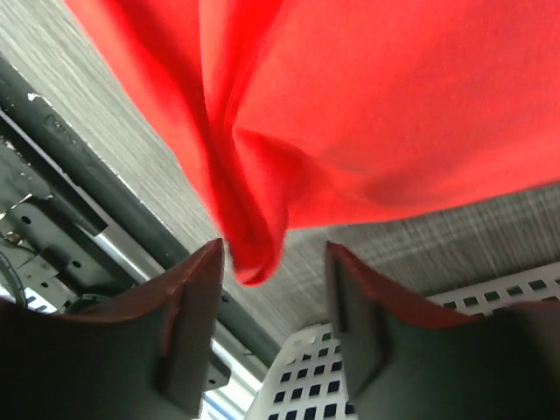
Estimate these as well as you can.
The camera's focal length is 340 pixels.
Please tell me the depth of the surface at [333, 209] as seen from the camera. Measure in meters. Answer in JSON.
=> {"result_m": 0.179}
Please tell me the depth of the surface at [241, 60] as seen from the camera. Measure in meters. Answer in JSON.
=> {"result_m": 0.141}
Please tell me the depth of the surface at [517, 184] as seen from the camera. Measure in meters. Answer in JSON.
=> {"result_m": 0.156}
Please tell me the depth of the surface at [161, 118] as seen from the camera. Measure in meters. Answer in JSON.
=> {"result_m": 0.158}
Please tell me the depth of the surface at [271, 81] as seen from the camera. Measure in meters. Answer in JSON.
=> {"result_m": 0.141}
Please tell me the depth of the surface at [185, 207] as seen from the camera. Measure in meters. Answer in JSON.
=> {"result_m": 0.201}
